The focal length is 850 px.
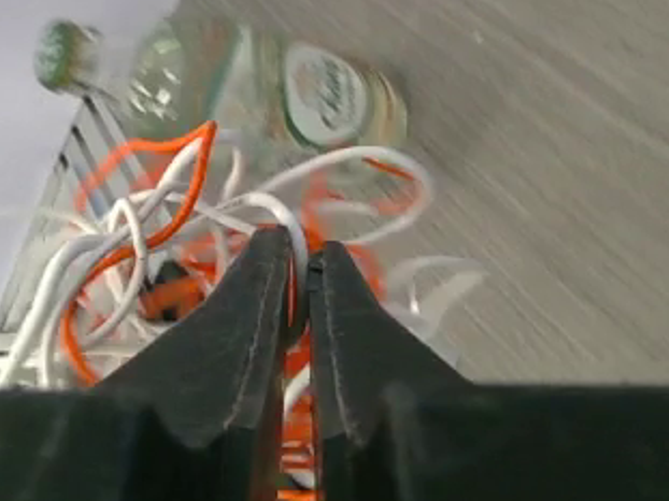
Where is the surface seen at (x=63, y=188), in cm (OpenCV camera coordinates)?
(-22.6, -5.2, 69.5)

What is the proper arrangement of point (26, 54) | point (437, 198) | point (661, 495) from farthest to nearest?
point (26, 54)
point (437, 198)
point (661, 495)

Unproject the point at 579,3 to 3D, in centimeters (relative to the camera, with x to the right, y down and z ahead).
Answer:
(9.8, -9.9, 33.0)

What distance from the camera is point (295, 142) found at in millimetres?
355

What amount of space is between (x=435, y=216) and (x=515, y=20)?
0.304 feet

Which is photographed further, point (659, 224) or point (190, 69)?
point (190, 69)

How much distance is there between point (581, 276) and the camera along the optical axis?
12.77 inches

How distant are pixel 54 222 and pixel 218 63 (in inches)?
16.56

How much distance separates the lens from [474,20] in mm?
372

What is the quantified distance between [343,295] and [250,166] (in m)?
0.253

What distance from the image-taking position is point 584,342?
32.2cm

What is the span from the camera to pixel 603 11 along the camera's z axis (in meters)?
0.323

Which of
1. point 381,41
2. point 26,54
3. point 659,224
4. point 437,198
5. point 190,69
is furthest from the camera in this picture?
point 26,54

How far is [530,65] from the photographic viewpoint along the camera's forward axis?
13.66 inches

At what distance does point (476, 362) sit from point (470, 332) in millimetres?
13

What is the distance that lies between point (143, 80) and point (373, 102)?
106mm

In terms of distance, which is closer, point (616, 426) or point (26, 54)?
point (616, 426)

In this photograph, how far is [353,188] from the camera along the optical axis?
1.334 feet

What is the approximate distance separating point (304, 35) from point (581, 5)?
0.180 metres

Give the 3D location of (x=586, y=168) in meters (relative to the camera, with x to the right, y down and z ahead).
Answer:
(0.097, -0.032, 0.325)

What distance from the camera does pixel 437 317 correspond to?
378mm

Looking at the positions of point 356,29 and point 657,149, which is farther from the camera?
point 356,29

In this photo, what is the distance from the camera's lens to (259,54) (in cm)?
34.0
